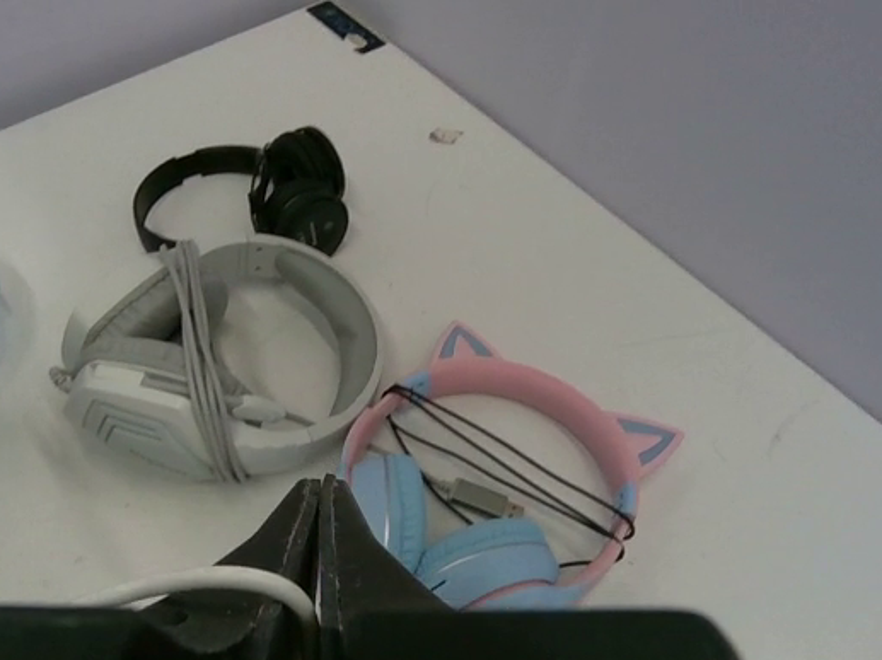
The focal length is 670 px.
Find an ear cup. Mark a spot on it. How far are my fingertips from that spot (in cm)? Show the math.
Where the fingertips would meet: at (321, 493), depth ≈ 14.9 cm
Ear cup: at (492, 555), depth ≈ 33.5 cm
Ahead = object depth - fingertip depth = 33.5 - 14.9 = 18.6 cm
Right of the fingertips ≈ 7.7 cm
Down from the fingertips ≈ 5.2 cm
Total distance = sqrt(ahead^2 + right^2 + down^2) = sqrt(18.6^2 + 7.7^2 + 5.2^2) = 20.8 cm
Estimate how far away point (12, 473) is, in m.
0.453
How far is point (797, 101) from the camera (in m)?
0.401
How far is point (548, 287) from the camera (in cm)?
52.3
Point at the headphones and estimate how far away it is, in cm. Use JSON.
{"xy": [299, 178], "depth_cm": 50.7}
